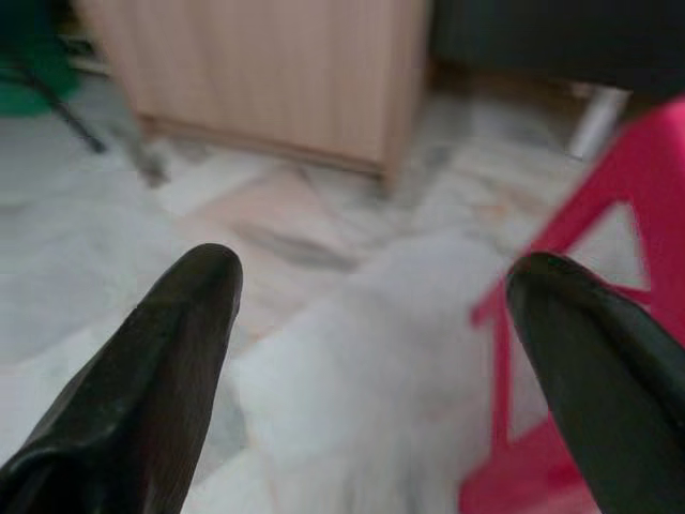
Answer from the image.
> Say how far the stool leg located at (504, 352) is from the point at (507, 217).
About 0.370 m
> The stool leg located at (504, 352) is how far from the camera?
About 0.547 m
> From where this photo was taken, how far away is the point at (70, 227)?
About 0.822 m
> Along the viewing direction, how far away is the point at (553, 338)?
About 0.084 m
> What's farther from the viewpoint: the point at (510, 299) or the point at (192, 122)?
The point at (192, 122)
> 0.4 m — is the point at (507, 217) closer than that to the camera? (yes/no)
No
> What is the distance between the camera and the point at (263, 232)?
About 0.815 m
> Give me the direct distance from the point at (553, 338) to the point at (261, 206).
About 0.803 m
